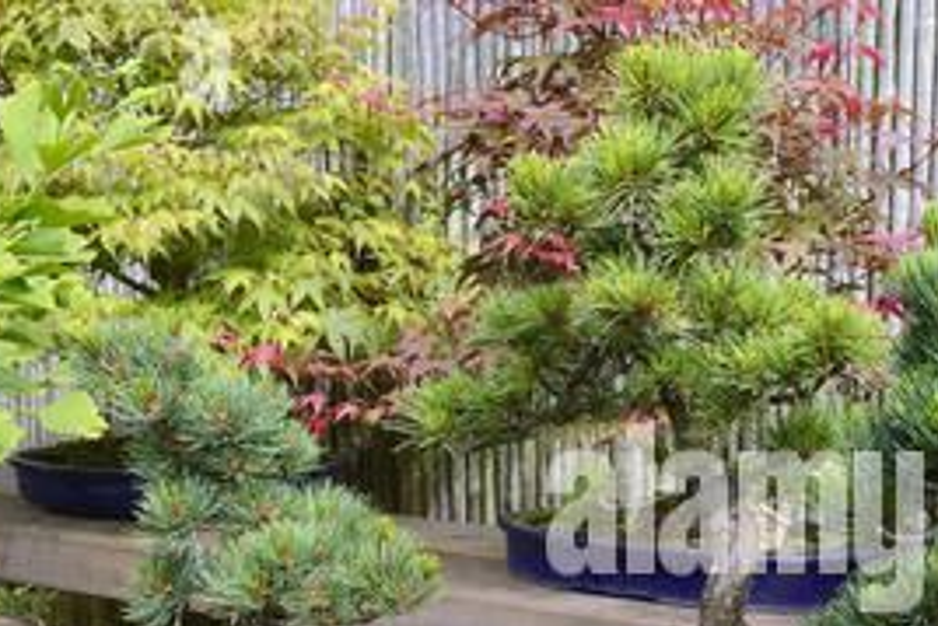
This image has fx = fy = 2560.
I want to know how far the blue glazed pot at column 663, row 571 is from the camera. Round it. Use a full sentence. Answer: The blue glazed pot at column 663, row 571 is at a depth of 2.7m.
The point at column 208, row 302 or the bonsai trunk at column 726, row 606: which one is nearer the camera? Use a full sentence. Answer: Between the point at column 208, row 302 and the bonsai trunk at column 726, row 606, the one closer to the camera is the bonsai trunk at column 726, row 606.
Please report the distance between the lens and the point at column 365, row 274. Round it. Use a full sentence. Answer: The point at column 365, row 274 has a depth from the camera of 3.2m.
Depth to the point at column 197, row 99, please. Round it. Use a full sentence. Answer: The distance between the lens and the point at column 197, row 99 is 3.1m.
